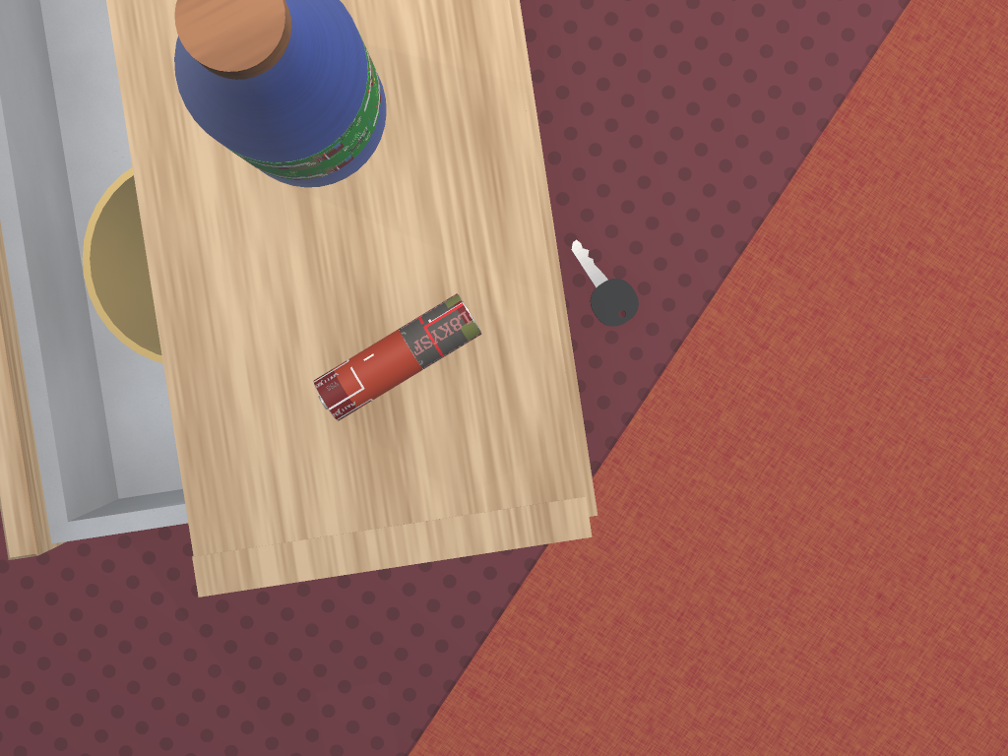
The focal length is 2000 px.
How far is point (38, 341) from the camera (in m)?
0.818
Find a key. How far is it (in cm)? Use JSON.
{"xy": [607, 292], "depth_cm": 110.3}
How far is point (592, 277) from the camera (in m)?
1.103
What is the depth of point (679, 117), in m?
1.105
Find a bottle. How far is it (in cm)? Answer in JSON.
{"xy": [282, 85], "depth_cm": 58.9}
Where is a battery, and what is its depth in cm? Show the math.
Location: (397, 357)
Endpoints: (321, 403), (470, 313)
Apparent size = √((470 - 321)² + (403 - 313)²) = 174 px
Physical size ≈ 6.6 cm
Distance from the camera = focal length × physical size / apparent size = 2000 × 6.6 / 174 = 75.9 cm
